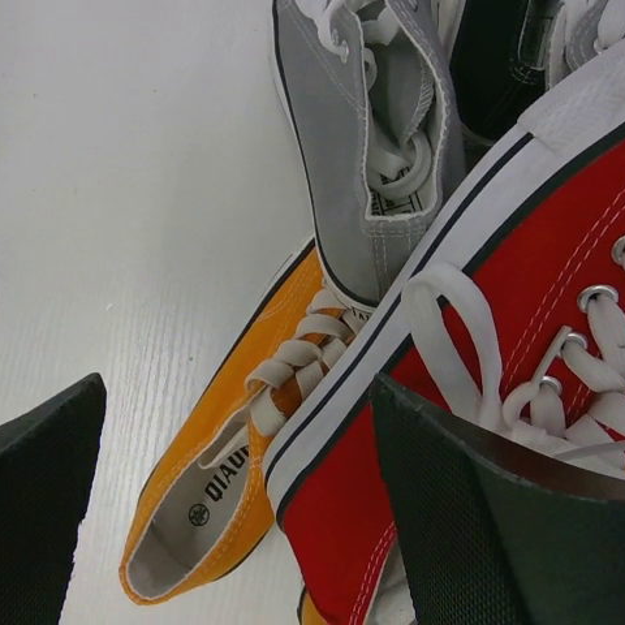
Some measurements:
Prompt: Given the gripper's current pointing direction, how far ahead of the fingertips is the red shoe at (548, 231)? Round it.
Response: 2 centimetres

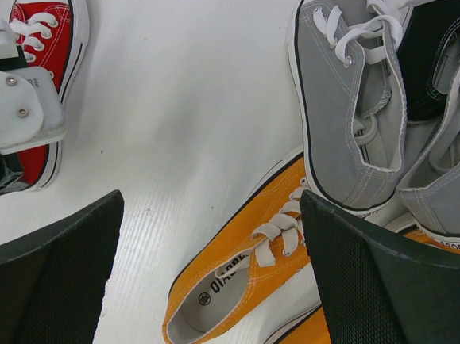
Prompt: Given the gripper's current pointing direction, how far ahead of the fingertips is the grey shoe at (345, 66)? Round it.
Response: 12 centimetres

